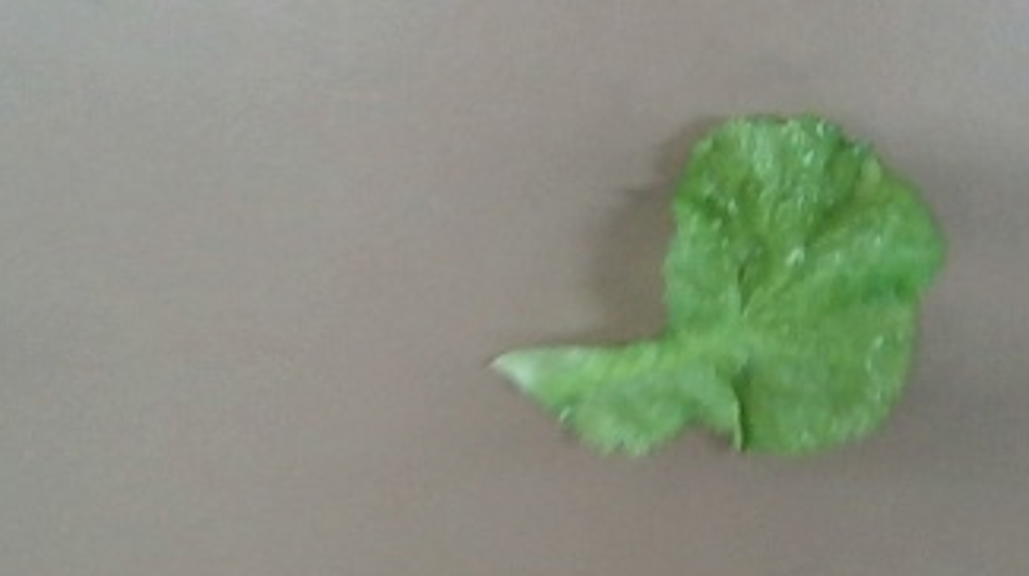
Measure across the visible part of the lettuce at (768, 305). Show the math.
Real span ≈ 14.6 cm
Edge pixels: (630, 455), (890, 174)
Span in the image = √((890 - 630)² + (455 - 174)²) = 383 px
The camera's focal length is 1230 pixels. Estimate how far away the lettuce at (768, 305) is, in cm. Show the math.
Distance = focal length × real span / span in the image = 1230 × 14.6 / 383 = 46.9 cm
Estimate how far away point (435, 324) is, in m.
0.459
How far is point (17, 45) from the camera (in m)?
0.423
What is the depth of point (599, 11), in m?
0.445
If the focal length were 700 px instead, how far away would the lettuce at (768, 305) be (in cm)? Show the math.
Distance = focal length × real span / span in the image = 700 × 14.6 / 383 = 26.7 cm
